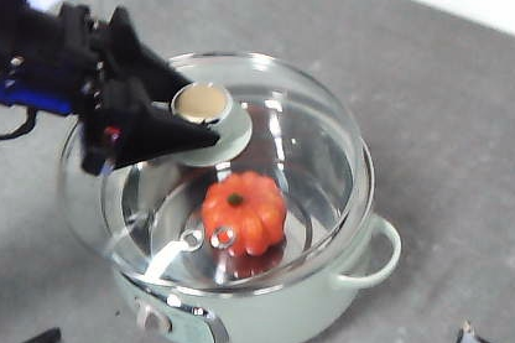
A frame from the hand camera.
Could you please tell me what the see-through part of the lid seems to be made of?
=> Clear glass
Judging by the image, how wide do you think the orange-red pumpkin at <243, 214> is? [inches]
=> About 3.2 in
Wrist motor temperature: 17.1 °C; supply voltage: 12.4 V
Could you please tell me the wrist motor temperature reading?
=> The wrist motor temperature reads 17.1 °C.
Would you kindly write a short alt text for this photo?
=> A black robot gripper holds the knob of a clear lid over a pale green pot with a small orange-red pumpkin inside.
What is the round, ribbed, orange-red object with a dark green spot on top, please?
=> It looks like a small pumpkin, possibly a toy one.
